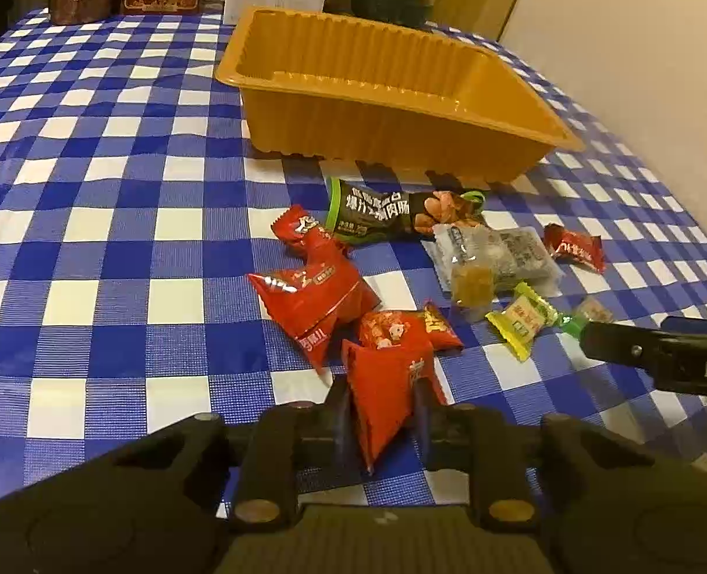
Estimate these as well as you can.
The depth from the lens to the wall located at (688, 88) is 40.7 centimetres.
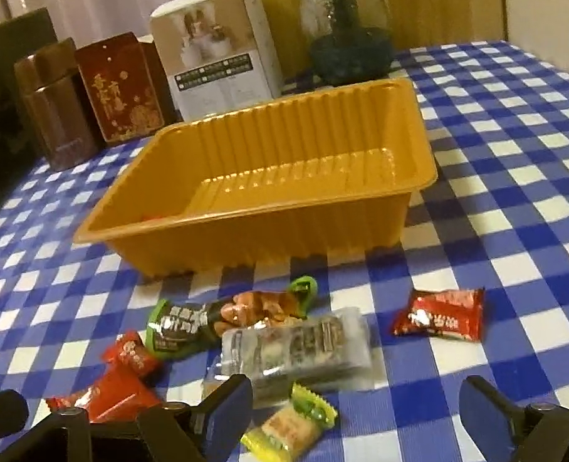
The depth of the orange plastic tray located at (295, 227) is 32.3 centimetres.
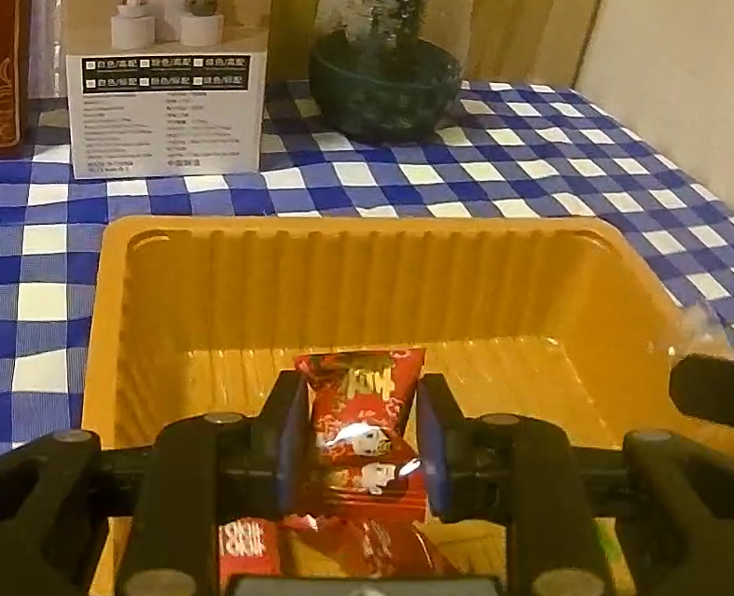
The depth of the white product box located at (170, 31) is 40.0 centimetres.
